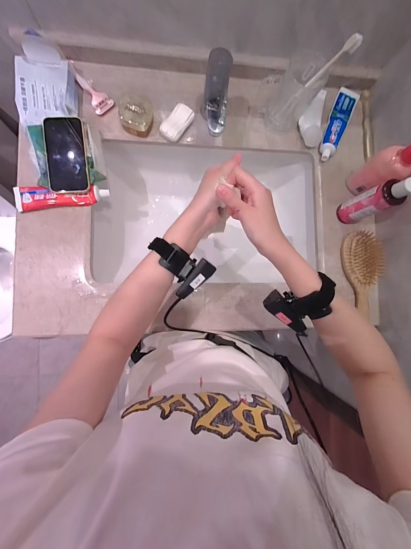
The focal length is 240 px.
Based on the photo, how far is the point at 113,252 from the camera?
60.3cm

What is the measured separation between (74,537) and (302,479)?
0.152m

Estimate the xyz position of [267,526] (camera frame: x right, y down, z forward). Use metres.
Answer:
(0.039, 0.156, 0.149)

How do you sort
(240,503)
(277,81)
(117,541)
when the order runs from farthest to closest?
(277,81) > (240,503) > (117,541)

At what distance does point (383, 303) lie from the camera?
21.71 inches

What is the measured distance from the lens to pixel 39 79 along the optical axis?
1.539ft

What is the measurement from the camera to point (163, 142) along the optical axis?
536mm

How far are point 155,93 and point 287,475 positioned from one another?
2.231 ft

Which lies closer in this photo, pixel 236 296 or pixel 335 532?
pixel 335 532

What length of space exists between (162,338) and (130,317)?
0.559 feet

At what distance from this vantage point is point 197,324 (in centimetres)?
50.9

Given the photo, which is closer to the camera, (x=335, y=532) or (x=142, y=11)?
(x=335, y=532)

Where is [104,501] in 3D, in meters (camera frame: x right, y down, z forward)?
(-0.063, 0.143, 0.150)

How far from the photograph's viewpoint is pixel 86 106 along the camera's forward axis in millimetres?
516

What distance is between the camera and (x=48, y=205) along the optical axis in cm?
48.2

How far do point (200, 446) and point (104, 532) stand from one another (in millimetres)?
83

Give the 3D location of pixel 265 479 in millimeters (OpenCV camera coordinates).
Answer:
(45, 152, 177)

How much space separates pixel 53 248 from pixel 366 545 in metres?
0.573

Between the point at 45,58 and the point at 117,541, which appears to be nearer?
the point at 117,541

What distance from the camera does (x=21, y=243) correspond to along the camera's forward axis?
480mm

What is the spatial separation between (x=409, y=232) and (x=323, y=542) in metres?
0.555

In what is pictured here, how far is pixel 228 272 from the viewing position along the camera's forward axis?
2.137 feet

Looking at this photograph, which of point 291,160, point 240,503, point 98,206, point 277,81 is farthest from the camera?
point 291,160
